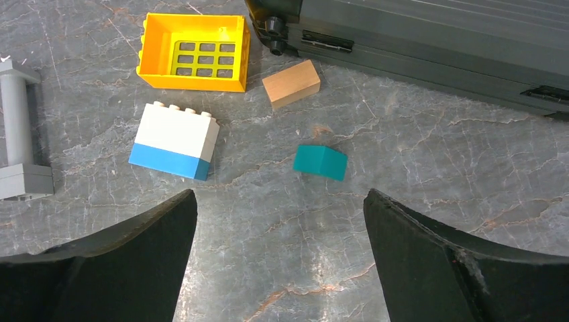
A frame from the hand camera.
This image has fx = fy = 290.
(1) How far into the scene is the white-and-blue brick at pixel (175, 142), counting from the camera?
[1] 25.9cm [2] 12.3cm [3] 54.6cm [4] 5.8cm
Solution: [1]
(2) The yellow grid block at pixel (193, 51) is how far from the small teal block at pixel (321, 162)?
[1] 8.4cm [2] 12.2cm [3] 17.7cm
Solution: [3]
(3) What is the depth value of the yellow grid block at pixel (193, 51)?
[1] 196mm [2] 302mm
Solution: [2]
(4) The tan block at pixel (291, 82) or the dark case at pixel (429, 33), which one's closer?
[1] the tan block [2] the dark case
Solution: [2]
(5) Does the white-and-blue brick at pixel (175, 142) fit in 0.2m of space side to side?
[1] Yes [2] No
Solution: [1]
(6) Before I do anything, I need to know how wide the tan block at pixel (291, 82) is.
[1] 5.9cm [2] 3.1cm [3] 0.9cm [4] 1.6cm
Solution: [2]
